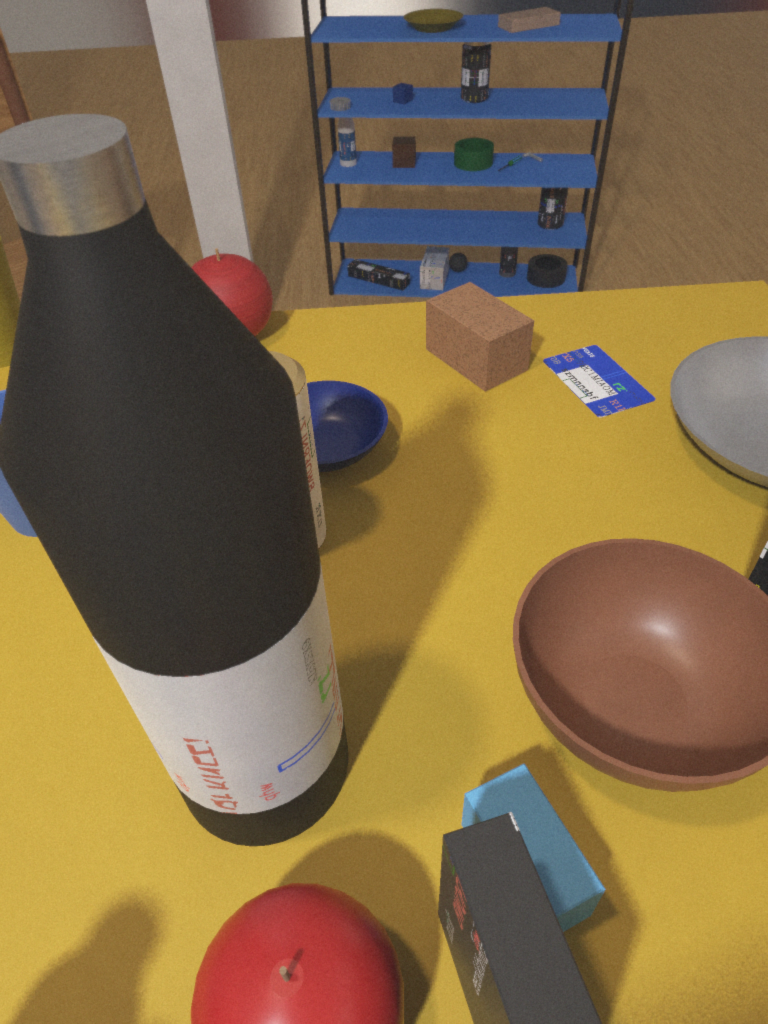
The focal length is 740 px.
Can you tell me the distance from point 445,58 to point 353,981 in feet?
14.180

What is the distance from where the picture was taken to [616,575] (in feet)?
1.393

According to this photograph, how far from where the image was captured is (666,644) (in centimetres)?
42.2

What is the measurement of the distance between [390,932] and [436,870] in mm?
34

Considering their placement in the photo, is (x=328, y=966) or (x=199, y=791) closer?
(x=328, y=966)

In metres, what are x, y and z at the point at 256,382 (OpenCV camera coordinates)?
(-0.036, -0.036, 0.207)

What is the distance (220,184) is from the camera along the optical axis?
1740mm

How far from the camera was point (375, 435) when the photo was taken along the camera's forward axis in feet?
1.790

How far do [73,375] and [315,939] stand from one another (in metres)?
0.212

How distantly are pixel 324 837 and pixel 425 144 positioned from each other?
3.103 metres

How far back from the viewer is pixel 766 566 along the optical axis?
407 millimetres

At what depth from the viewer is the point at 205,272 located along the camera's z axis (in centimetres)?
61.4

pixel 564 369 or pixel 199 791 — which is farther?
pixel 564 369

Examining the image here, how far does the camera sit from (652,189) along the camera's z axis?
8.604 ft

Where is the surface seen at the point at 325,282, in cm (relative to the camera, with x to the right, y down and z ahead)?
(-17.8, -69.7, 224.7)

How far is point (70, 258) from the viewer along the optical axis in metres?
0.171

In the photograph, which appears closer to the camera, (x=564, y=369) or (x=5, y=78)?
(x=564, y=369)
